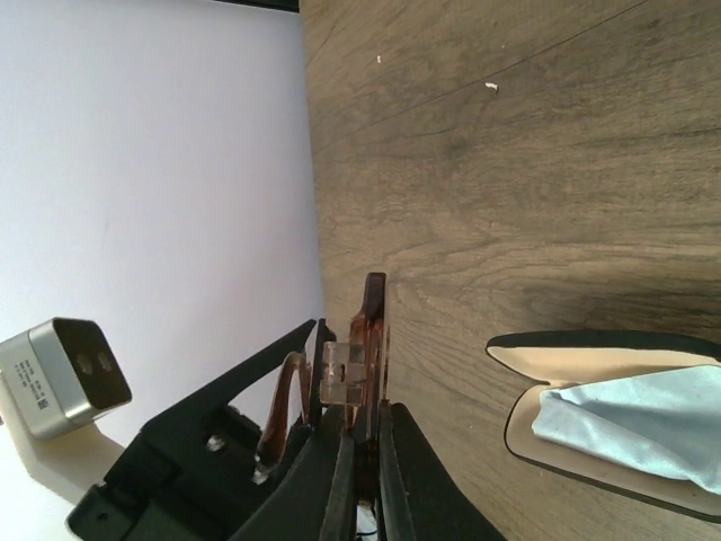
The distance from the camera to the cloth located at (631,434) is 25.5 centimeters.
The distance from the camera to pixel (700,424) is 23.6 centimeters.
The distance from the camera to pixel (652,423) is 25.6 centimeters.
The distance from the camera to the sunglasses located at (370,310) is 9.7 centimeters.
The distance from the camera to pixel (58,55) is 57.6 centimeters.
